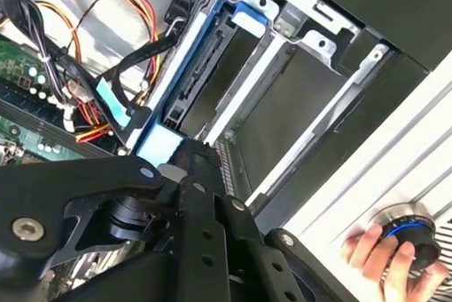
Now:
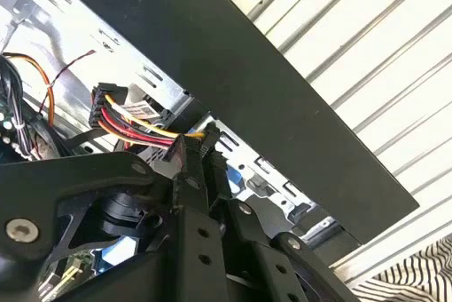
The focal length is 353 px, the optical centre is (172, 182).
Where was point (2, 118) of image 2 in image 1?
[35, 73]
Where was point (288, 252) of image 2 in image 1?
on the gripper
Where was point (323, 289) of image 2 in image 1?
on the gripper
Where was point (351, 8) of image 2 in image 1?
out of view
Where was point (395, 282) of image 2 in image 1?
out of view
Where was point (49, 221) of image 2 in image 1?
on the gripper
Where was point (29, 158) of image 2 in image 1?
[64, 105]
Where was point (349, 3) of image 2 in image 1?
out of view
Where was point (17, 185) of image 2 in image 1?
on the gripper
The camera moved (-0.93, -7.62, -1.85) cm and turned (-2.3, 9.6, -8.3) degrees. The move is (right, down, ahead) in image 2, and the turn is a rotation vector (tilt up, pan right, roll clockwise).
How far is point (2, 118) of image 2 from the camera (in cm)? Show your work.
Match in image 1: (35, 73)
Lens distortion: small
Without the rotation = (35, 73) rotated by (2.3, -9.6, 8.3) degrees = (-20, 23)
Shift in y = 23 − 118 = -95 px
Pixels from centre = 23 − 182 = -159 px
Depth = (focal length × move down − pixels from centre × move ahead) ÷ shift = (353 × (-7.62) − (-159) × (-1.85)) ÷ (-95) = (-2689.86 − 294.15) ÷ (-95) = -2984.01 ÷ (-95) = 31.4 cm
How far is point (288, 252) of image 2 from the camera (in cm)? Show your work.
Match in image 1: it moves with the camera, so can't triangulate
Depth by eye ≈ 11.4 cm
